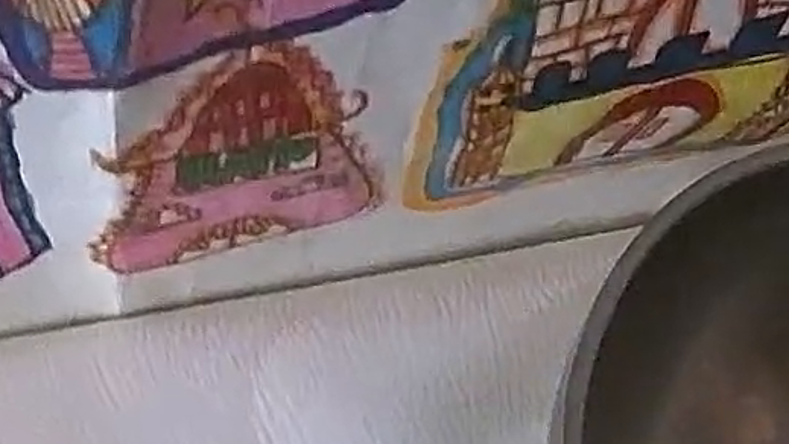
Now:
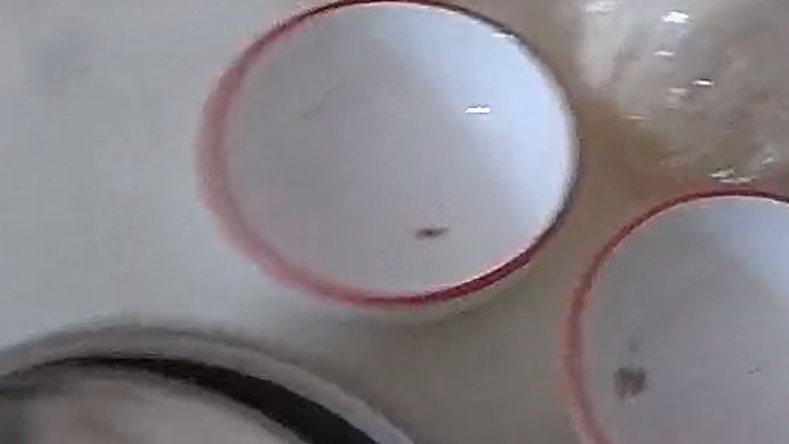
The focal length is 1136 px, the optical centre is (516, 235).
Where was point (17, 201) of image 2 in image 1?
out of view
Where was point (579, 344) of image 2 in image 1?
out of view
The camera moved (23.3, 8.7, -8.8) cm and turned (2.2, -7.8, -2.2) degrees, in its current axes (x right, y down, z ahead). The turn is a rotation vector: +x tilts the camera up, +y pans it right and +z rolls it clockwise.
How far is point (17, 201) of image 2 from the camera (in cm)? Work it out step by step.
Same point in image 1: out of view, so can't triangulate
Depth by eye ≈ 29.0 cm
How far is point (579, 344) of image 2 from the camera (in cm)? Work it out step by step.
Same point in image 1: out of view, so can't triangulate
Depth by eye ≈ 25.4 cm
